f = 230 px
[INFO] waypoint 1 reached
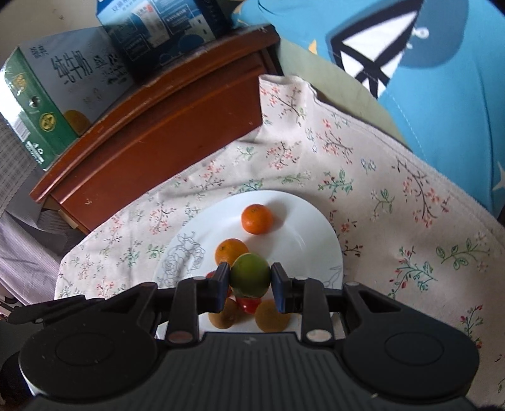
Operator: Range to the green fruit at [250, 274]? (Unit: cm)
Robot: 13.1
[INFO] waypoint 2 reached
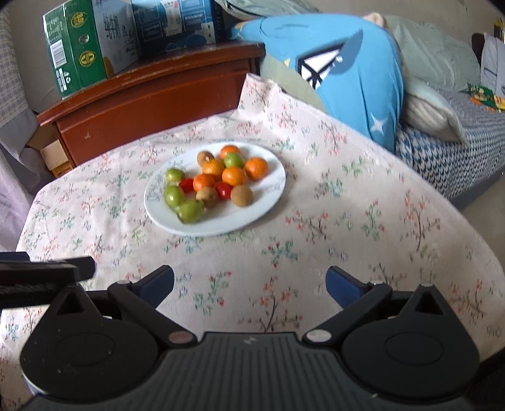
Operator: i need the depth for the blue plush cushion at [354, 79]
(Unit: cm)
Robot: 22.1
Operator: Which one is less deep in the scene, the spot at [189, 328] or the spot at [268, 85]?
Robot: spot at [189, 328]
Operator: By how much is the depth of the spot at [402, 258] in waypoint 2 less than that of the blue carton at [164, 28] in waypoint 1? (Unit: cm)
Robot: 14.0
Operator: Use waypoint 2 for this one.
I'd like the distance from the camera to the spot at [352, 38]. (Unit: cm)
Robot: 19.2
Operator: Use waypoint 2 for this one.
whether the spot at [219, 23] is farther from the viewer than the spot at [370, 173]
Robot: yes
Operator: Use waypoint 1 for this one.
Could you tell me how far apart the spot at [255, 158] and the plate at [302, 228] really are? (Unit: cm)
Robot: 14.4
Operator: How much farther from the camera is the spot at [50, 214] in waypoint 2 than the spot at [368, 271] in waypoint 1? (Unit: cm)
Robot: 16.0
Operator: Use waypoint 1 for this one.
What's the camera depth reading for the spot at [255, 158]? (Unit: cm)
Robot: 32.8
